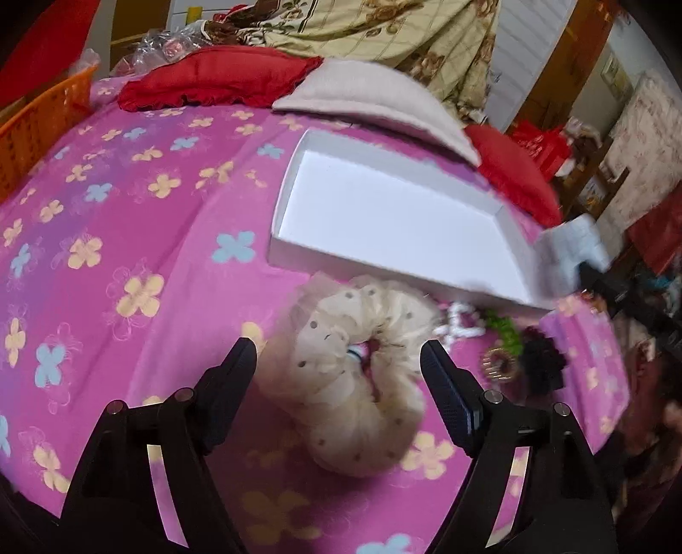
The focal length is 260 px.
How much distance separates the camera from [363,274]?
202mm

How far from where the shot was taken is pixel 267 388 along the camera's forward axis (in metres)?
0.12

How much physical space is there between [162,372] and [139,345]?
0.03 metres

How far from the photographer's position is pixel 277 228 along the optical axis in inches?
8.26

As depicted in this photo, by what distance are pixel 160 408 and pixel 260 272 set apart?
14.2cm

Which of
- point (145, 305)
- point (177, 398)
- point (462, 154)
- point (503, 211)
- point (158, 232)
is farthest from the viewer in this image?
point (462, 154)

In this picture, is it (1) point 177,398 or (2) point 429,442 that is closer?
(1) point 177,398

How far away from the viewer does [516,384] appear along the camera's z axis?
201 mm

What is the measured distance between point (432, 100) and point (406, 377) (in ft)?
1.78

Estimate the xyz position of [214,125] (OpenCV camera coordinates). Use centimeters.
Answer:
(-18.3, -22.7, 31.0)

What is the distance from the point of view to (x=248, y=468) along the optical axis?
0.377 feet

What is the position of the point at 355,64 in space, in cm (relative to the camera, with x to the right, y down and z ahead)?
(3.8, -45.2, 41.7)

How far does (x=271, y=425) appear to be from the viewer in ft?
0.44

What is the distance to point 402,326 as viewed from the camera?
0.523 feet

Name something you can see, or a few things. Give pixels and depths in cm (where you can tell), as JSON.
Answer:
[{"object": "cream dotted scrunchie", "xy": [362, 375]}, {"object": "gold ring bracelet", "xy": [499, 365]}, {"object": "dark scrunchie", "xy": [544, 362], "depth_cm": 19.1}]

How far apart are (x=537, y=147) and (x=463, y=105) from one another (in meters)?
0.45

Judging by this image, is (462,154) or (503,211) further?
(462,154)

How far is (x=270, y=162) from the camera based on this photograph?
281 mm
